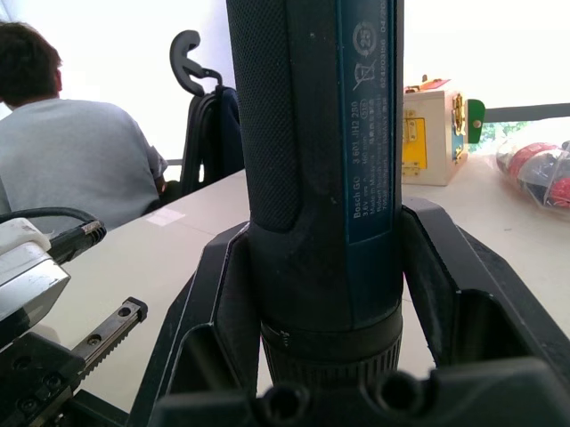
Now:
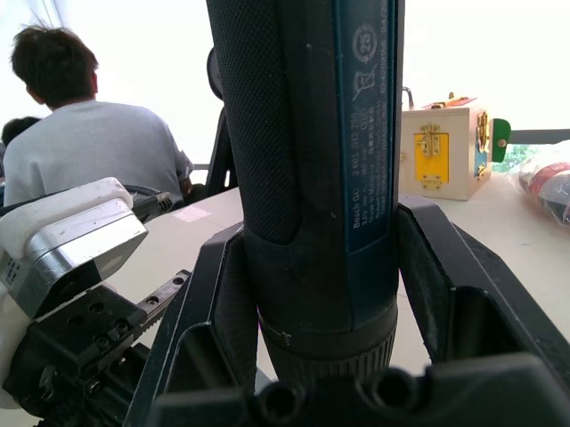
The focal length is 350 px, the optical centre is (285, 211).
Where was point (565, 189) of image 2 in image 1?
[545, 170]
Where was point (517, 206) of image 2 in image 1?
[496, 189]
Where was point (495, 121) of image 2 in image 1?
[469, 102]
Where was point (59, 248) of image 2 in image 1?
out of view
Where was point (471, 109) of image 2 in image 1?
[446, 92]
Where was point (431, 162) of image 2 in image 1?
[408, 148]
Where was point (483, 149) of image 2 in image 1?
[459, 132]
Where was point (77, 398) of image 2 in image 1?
out of view
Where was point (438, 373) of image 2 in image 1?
on the gripper
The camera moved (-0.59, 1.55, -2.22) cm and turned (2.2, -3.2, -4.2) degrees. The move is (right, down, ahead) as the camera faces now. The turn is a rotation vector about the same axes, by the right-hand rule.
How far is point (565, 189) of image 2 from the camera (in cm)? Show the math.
Match in image 1: (545, 170)
Lens distortion: too large to triangulate
Estimated depth ≈ 37.4 cm
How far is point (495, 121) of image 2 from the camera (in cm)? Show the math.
Match in image 1: (469, 102)
Lens distortion: small
With the camera's turn undone = (469, 102) rotated by (-2.2, 3.2, 4.2) degrees = (500, 128)
Shift in y = 128 − 121 = 7 px, too small to triangulate
Estimated depth ≈ 56.3 cm
